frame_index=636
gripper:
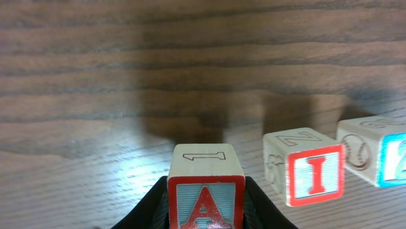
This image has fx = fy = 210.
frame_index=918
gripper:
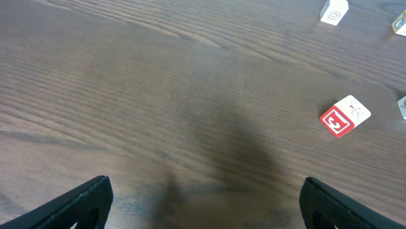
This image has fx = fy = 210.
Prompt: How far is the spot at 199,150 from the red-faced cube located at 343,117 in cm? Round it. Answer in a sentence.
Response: The real-world distance between the spot at 199,150 and the red-faced cube located at 343,117 is approximately 15 cm.

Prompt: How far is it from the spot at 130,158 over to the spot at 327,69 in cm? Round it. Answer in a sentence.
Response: From the spot at 130,158 to the spot at 327,69 it is 28 cm.

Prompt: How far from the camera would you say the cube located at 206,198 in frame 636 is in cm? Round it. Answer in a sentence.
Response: The estimated depth of the cube located at 206,198 in frame 636 from the camera is 8 cm.

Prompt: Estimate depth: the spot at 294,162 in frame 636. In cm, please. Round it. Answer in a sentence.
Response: The camera's distance to the spot at 294,162 in frame 636 comes out to 10 cm.

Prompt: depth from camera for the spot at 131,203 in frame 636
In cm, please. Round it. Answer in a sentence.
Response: The spot at 131,203 in frame 636 is at a depth of 12 cm.

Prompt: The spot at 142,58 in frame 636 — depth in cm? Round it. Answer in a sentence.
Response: The spot at 142,58 in frame 636 lies at roughly 11 cm from the camera.

